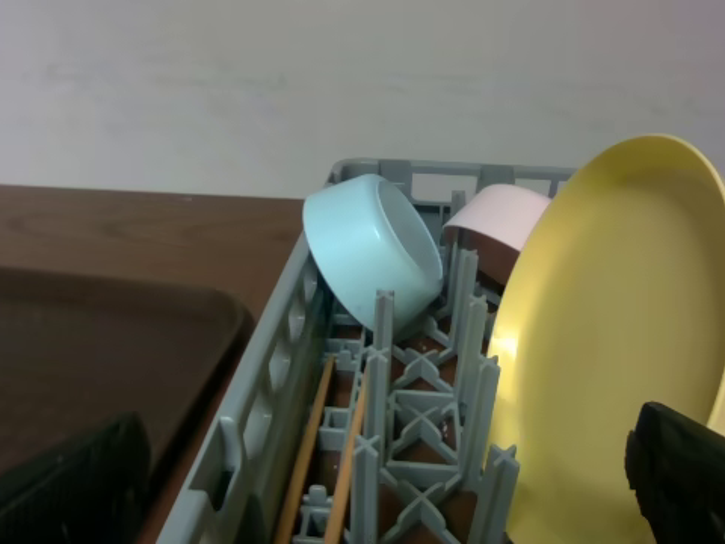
sensor-to-surface at (595, 383) distance: 22.6 centimeters
front-most of the surface at (189, 290), the surface at (692, 41): the surface at (189, 290)
camera-to-surface at (603, 132) distance: 55.3 centimeters
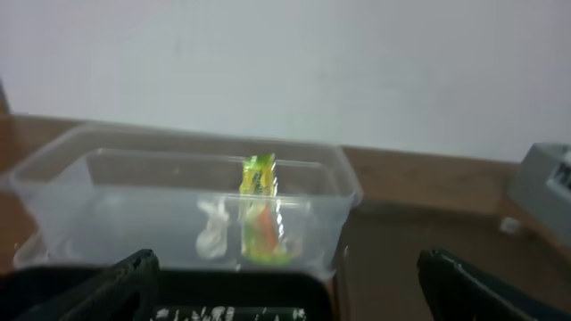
sensor-to-surface at (55, 215) distance: 26.2 centimeters
front-most of the surface at (472, 63), the surface at (313, 176): the surface at (313, 176)
camera-to-surface at (369, 94) distance: 57.9 centimeters
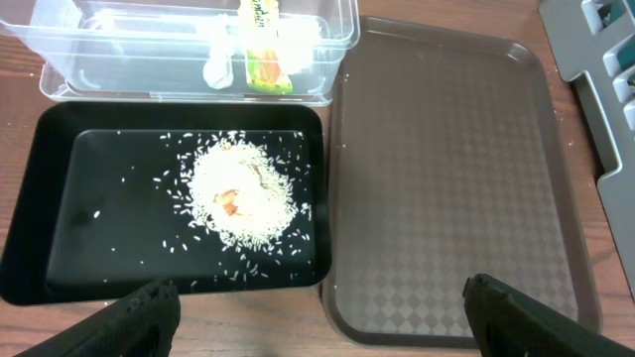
sensor-to-surface at (138, 226) distance: 31.4 centimeters
front-most of the surface at (102, 108), the surface at (548, 183): the surface at (102, 108)
camera-to-surface at (221, 144) distance: 35.6 centimeters
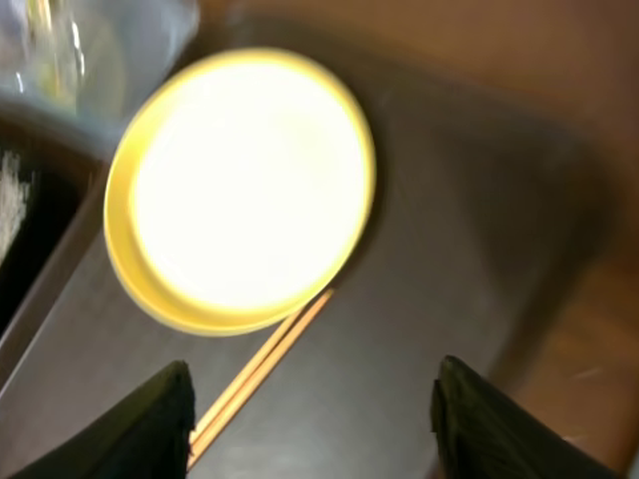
sensor-to-surface at (175, 354) distance: 28.2 centimeters
front-most of the surface at (585, 370), the surface at (59, 274): the surface at (585, 370)
camera-to-surface at (527, 409) distance: 22.9 centimeters
